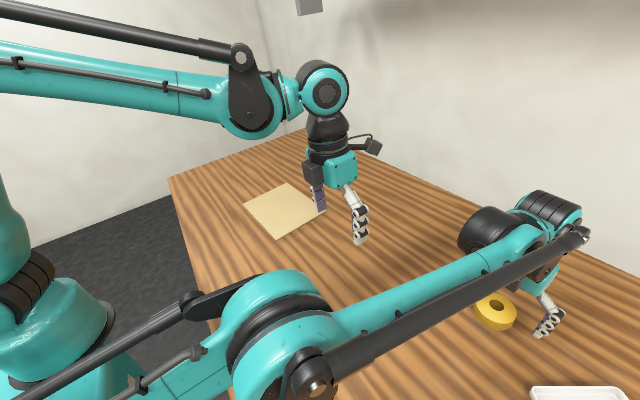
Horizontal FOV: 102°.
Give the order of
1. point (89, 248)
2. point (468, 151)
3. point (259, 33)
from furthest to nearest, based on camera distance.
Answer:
point (259, 33) > point (89, 248) > point (468, 151)

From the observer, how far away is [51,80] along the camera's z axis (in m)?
0.274

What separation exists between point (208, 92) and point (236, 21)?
3.067 m

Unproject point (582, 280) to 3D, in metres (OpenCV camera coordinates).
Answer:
(0.628, 0.192, 0.627)

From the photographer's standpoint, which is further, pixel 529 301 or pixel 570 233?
pixel 529 301

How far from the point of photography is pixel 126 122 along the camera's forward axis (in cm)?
260.0

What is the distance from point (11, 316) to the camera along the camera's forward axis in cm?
39.9

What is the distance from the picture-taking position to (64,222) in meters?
2.680

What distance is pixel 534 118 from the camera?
44.32 inches

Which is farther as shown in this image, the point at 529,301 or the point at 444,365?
the point at 529,301

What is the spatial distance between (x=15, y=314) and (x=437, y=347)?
74.7 cm

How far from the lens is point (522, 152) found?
1.221 metres

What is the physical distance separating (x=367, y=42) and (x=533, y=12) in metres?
0.951

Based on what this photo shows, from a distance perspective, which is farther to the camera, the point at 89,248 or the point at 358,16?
the point at 89,248

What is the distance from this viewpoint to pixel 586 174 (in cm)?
105.6

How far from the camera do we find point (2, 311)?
1.272 ft

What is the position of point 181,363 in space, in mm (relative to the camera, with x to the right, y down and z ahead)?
(-112, 132, 212)

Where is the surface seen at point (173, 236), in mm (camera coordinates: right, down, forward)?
(-1364, 340, 2444)

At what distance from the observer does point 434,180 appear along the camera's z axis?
174.1cm

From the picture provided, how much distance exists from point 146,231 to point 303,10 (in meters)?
2.380

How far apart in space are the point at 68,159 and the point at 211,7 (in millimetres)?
2001

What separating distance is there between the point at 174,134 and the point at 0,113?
1.249 meters

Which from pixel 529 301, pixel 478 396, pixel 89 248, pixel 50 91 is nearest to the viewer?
pixel 50 91
